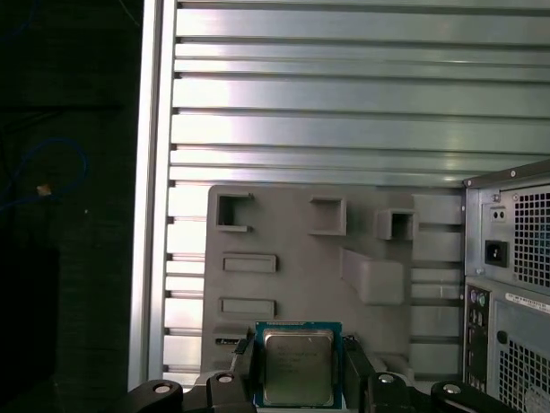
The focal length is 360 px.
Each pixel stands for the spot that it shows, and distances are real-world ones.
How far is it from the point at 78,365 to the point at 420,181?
1310 mm

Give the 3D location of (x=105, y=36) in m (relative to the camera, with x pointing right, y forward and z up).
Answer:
(-0.605, 1.269, 0.607)

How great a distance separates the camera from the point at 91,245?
4.045 ft

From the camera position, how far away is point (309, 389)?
14.6 cm

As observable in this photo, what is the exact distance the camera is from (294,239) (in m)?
0.373

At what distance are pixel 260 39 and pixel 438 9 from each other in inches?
7.79

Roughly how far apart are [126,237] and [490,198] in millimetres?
1150

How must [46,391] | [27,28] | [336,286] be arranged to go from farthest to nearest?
[27,28], [46,391], [336,286]

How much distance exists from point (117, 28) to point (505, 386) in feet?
4.805

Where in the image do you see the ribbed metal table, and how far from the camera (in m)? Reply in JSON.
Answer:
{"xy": [350, 100], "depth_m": 0.386}

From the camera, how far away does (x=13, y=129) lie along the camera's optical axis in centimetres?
123.8

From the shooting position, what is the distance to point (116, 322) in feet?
3.978

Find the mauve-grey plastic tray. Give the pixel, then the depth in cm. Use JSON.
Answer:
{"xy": [296, 234], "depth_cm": 37.3}

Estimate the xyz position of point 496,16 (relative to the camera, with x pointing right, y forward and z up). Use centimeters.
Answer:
(24.3, 38.5, 20.8)

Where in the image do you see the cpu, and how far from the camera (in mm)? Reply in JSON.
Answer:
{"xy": [298, 358], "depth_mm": 146}

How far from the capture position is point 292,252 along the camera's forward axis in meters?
0.372

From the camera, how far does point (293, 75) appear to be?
389mm

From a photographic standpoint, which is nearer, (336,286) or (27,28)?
(336,286)

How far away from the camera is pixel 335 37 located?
15.34 inches

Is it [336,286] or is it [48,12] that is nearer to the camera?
[336,286]
